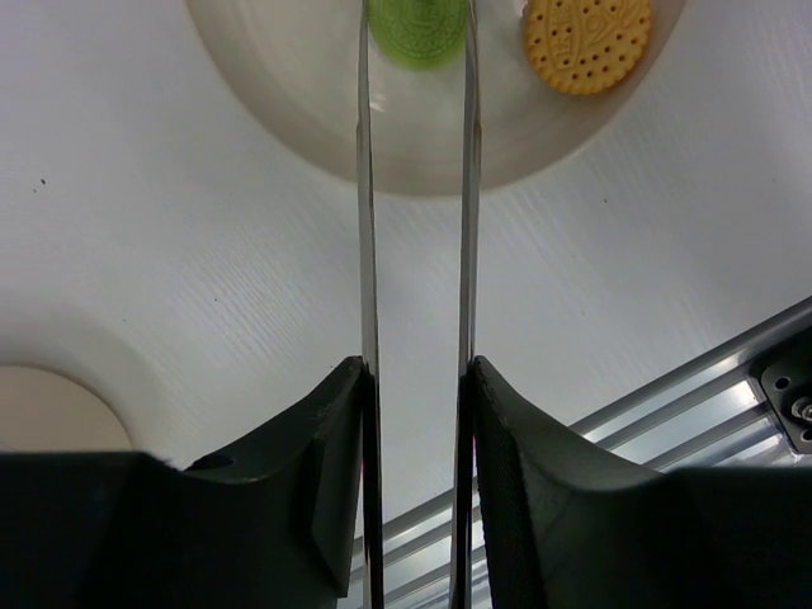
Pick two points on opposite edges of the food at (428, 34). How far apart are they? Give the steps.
Physical size ≈ 3.7 cm
Endpoints: (373, 34), (464, 34)
Size in pixels = 464 - 373 = 91 px
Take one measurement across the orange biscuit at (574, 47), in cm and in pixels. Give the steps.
Physical size ≈ 4.4 cm
Endpoints: (525, 47), (643, 47)
Size in pixels = 643 - 525 = 118 px
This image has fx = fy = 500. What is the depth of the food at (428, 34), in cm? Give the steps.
Distance from the camera = focal length · physical size / size in pixels = 500 · 3.7 / 91 = 20.3 cm
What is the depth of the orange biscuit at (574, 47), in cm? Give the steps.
Distance from the camera = focal length · physical size / size in pixels = 500 · 4.4 / 118 = 18.6 cm
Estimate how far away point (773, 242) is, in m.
0.24
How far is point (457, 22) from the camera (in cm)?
19.6
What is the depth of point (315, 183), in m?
0.23
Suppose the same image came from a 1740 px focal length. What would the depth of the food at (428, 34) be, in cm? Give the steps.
Distance from the camera = focal length · physical size / size in pixels = 1740 · 3.7 / 91 = 70.7 cm
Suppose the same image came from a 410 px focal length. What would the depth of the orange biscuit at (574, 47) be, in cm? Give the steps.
Distance from the camera = focal length · physical size / size in pixels = 410 · 4.4 / 118 = 15.3 cm
